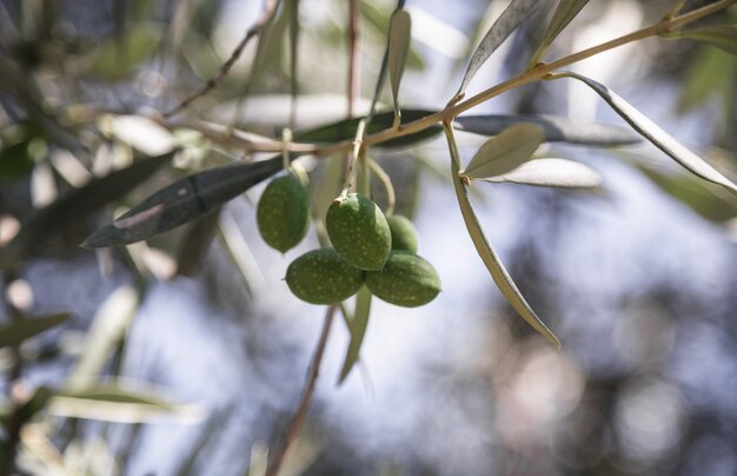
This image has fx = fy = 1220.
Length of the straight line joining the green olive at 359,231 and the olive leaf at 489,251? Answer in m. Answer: 0.031 meters.
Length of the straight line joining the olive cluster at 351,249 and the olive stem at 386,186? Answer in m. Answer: 0.064 meters.
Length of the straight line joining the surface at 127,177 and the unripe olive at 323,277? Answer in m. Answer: 0.111 meters.
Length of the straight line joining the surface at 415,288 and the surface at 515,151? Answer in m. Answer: 0.042 meters.
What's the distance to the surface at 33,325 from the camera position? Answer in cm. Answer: 38.5 centimeters.
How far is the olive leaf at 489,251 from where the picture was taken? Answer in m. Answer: 0.281 meters.
